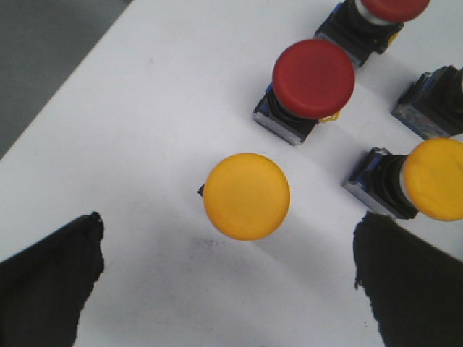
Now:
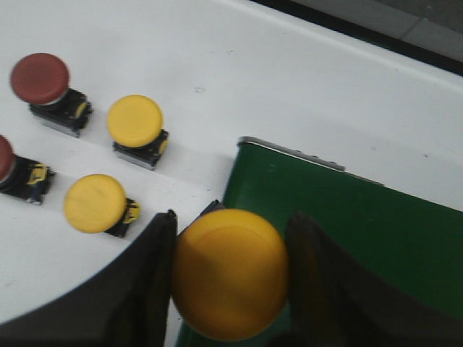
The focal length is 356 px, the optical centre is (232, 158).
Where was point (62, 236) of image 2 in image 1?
[310, 193]
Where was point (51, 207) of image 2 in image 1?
[303, 153]
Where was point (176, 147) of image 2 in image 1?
out of view
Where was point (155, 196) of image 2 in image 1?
hidden
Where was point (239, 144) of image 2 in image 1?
out of view
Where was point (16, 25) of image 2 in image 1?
out of view
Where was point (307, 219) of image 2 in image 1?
on the gripper
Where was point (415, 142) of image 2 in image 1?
out of view
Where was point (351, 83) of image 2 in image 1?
out of view
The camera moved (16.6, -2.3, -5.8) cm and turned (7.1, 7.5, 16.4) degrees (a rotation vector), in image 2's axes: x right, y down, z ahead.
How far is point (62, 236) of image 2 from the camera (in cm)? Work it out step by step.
Match in image 1: (310, 193)
Lens distortion: small
Corrected for the turn = (310, 193) rotated by (-7.1, -7.5, -16.4) degrees = (277, 220)
Shift in x = 277 - 62 = 215 px
Pixels from centre = 277 - 232 = 45 px
Depth = (focal length * move right - pixels from centre * move ahead) / shift = (356 * 16.6 - 45 * (-5.8)) / 215 = (5909.6 - (-261)) / 215 = 6170.6 / 215 = 28.7 cm
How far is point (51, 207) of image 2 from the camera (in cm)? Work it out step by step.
Match in image 1: (303, 153)
Lens distortion: small
Corrected for the turn = (303, 153) rotated by (-7.1, -7.5, -16.4) degrees = (258, 183)
Shift in x = 258 - 51 = 207 px
Pixels from centre = 258 - 232 = 26 px
Depth = (focal length * move right - pixels from centre * move ahead) / shift = (356 * 16.6 - 26 * (-5.8)) / 207 = (5909.6 - (-150.8)) / 207 = 6060.4 / 207 = 29.3 cm
